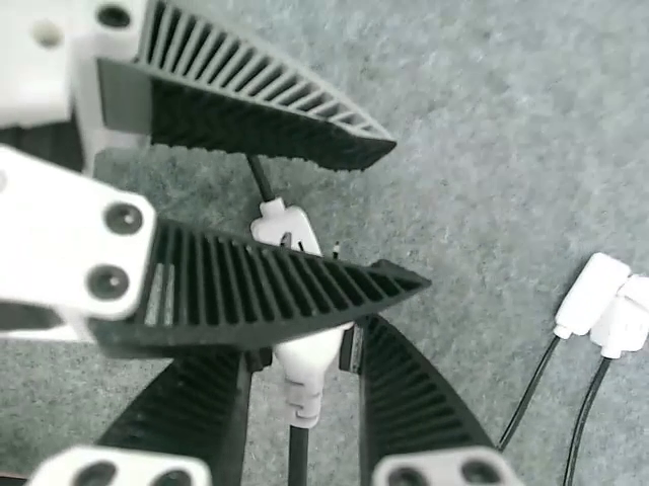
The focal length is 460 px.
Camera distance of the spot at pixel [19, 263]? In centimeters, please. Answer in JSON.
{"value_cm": 6.2}
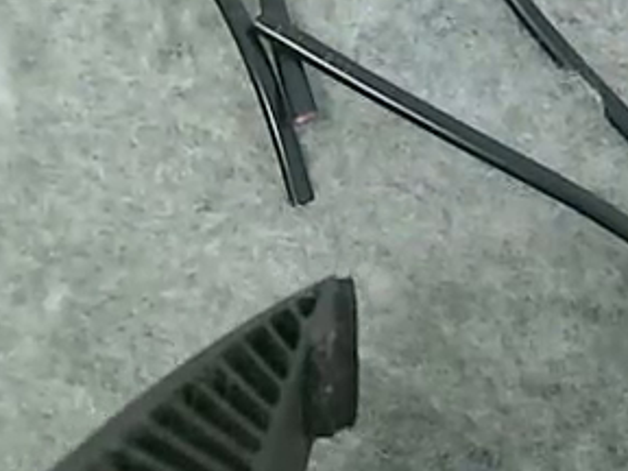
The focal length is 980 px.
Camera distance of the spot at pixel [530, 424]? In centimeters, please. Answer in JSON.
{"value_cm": 18.8}
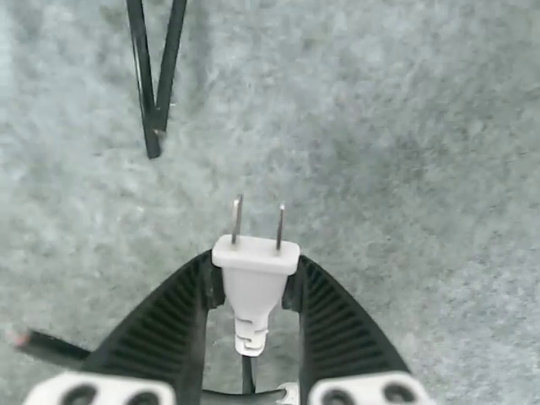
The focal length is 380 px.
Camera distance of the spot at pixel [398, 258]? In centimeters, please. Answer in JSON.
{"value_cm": 19.2}
